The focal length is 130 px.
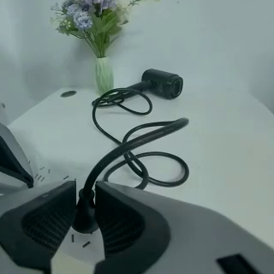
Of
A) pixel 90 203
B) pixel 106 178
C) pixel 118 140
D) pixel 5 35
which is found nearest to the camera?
pixel 90 203

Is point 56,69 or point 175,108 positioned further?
point 56,69

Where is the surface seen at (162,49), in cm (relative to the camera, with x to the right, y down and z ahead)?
(10.5, -29.1, 40.1)

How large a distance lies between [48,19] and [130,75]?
1.394ft

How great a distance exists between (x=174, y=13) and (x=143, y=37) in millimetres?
132

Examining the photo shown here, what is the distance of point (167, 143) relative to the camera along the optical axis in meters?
0.254

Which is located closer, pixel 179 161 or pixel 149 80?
pixel 179 161

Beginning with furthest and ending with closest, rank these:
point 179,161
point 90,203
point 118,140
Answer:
point 118,140, point 179,161, point 90,203

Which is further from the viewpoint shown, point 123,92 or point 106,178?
point 123,92

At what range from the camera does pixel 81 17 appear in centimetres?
18.8

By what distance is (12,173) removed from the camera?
9.6 centimetres

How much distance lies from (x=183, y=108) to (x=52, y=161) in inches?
13.39

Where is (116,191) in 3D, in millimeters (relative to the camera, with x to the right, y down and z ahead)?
(-13, 40, 92)

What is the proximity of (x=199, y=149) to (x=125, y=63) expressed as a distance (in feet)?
1.237

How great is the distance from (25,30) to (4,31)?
136 millimetres

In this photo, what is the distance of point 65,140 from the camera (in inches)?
9.48

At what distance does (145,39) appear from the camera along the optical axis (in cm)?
38.1

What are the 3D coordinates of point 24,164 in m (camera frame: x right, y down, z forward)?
(-0.127, 0.038, 0.113)

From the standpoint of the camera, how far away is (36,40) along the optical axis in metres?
0.355

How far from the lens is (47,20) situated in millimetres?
308

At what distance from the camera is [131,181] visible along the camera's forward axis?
187mm

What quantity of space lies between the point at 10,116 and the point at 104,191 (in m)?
0.726

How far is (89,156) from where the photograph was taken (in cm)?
21.3
